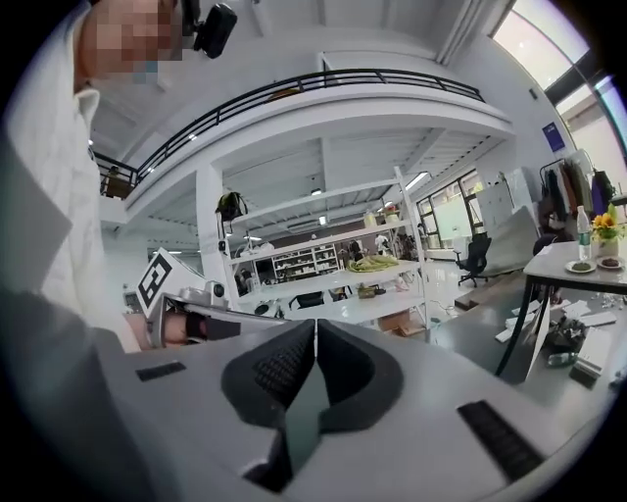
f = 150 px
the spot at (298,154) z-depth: 217.8 cm.
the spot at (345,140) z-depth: 203.5 cm.
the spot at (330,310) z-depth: 171.0 cm.
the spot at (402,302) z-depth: 134.9 cm.
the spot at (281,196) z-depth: 351.5 cm.
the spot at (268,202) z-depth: 367.7 cm.
